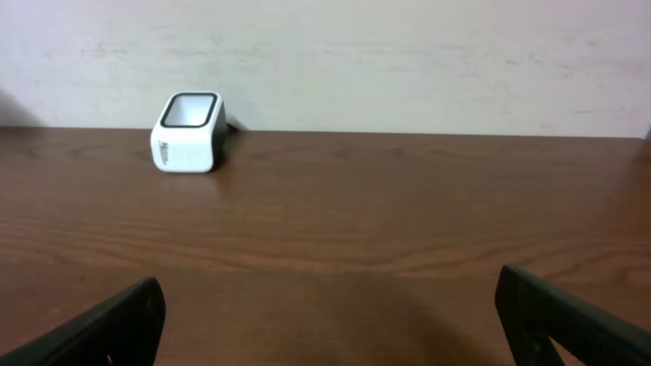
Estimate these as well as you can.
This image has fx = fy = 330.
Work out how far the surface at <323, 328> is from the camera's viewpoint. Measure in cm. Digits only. 27.0
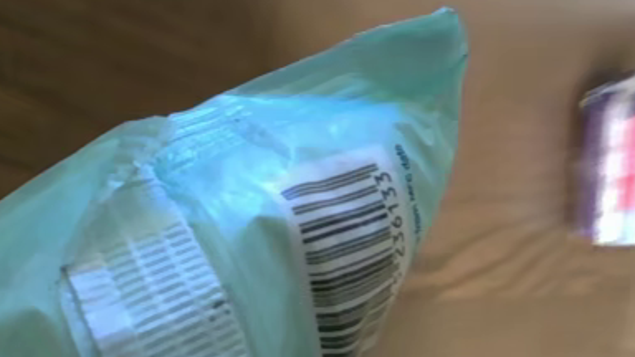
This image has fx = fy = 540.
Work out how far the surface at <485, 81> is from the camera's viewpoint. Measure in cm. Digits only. 31.7
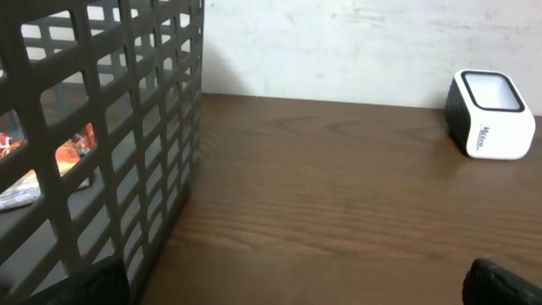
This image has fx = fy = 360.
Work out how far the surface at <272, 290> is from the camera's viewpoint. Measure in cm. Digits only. 28.8
